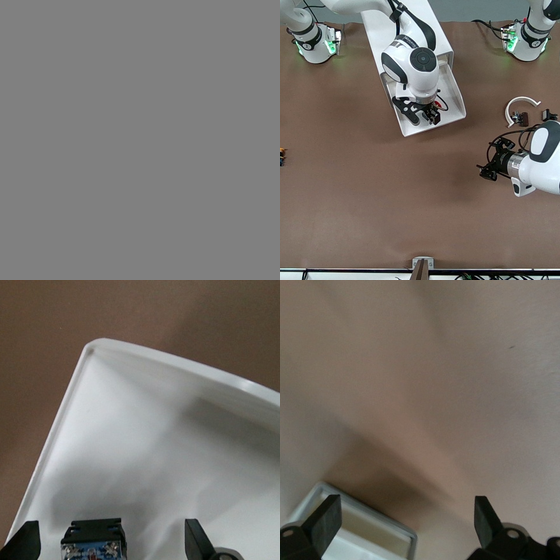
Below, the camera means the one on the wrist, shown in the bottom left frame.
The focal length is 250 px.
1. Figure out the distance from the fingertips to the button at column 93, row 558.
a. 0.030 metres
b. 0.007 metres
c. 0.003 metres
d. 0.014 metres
a.
